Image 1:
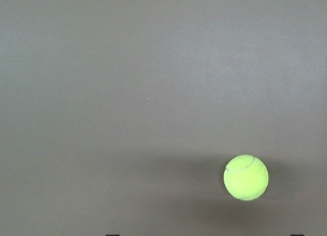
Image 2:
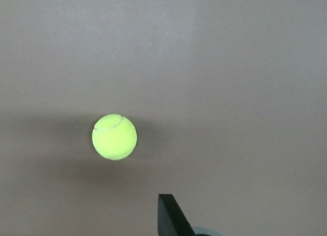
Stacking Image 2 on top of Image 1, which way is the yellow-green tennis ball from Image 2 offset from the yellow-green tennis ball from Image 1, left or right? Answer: left
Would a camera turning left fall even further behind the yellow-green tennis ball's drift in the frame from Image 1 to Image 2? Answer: no
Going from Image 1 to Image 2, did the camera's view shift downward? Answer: yes
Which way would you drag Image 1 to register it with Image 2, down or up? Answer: up
